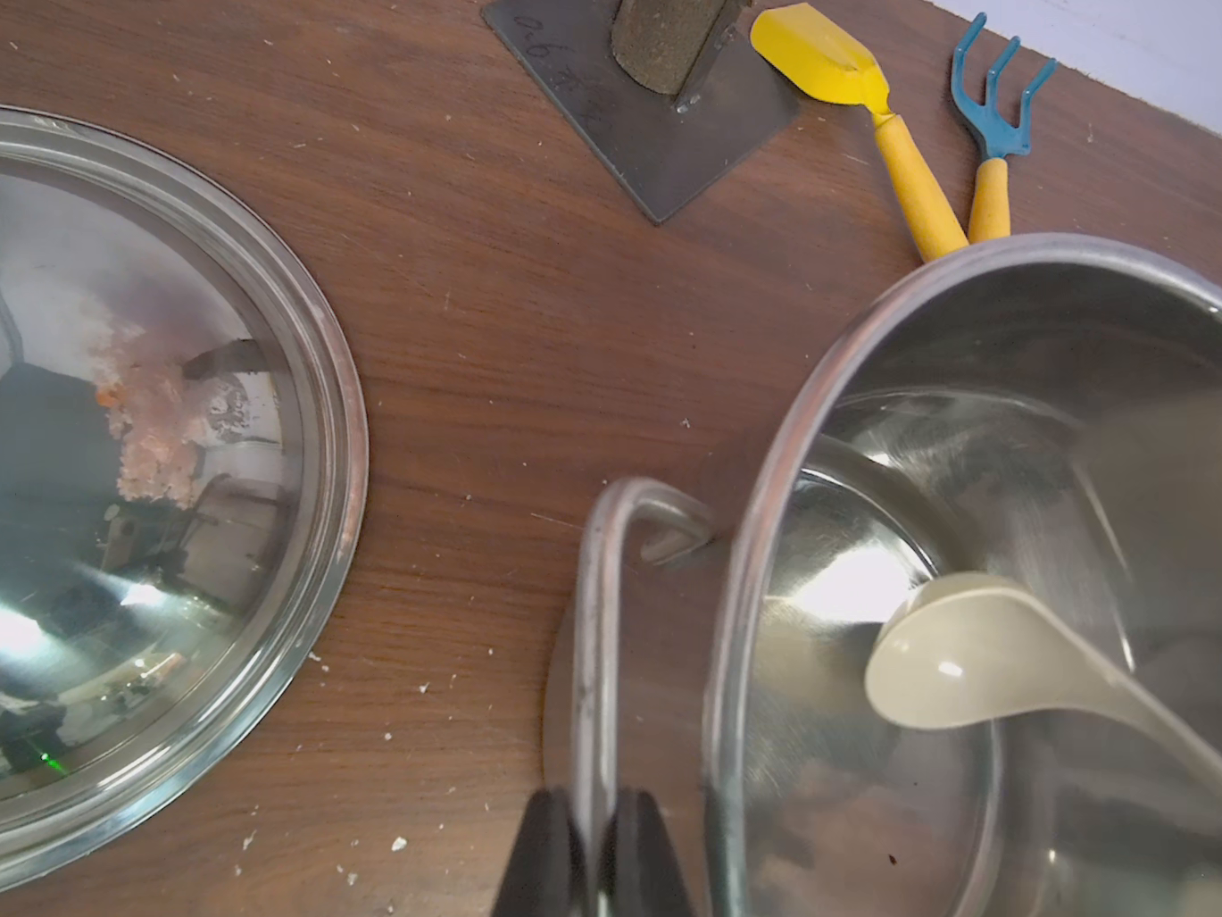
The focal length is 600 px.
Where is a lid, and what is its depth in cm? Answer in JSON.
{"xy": [48, 420], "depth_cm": 22.5}
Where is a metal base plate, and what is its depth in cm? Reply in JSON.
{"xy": [668, 152], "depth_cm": 37.2}
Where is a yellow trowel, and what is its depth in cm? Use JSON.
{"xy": [798, 40], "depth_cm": 39.6}
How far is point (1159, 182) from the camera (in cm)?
53.5
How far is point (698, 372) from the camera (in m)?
0.342
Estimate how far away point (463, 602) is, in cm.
26.4
